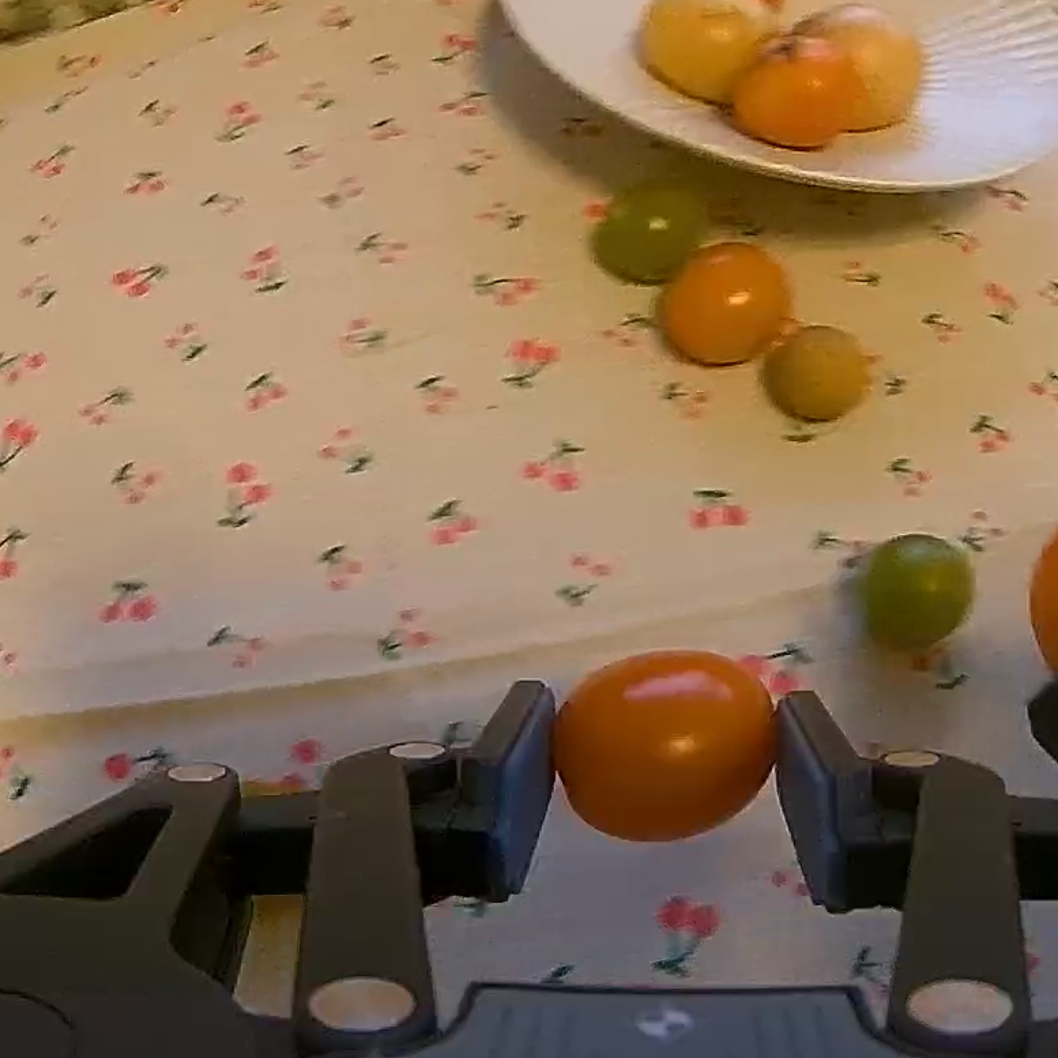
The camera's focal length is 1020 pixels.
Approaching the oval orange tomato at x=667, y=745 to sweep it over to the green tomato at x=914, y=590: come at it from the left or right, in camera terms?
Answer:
Left.
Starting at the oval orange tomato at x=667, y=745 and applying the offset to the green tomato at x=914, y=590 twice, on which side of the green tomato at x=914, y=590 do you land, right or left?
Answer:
Right.
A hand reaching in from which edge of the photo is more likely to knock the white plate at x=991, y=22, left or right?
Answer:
Right.
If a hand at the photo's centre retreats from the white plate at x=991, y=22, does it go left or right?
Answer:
Left.
